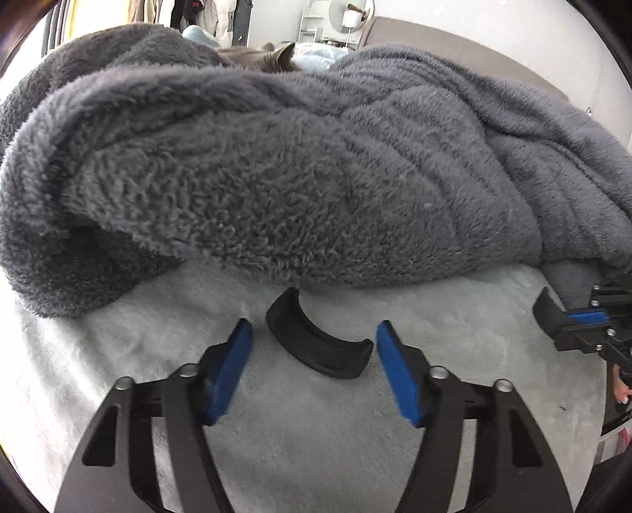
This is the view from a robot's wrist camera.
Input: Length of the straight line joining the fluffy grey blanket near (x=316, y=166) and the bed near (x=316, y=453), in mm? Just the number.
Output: 118
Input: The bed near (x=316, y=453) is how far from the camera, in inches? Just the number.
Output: 3
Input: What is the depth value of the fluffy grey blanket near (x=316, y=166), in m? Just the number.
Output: 0.09
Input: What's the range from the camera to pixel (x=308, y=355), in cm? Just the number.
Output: 11
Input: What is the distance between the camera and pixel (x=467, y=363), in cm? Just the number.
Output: 11
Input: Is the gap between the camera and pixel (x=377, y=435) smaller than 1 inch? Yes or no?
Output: No.
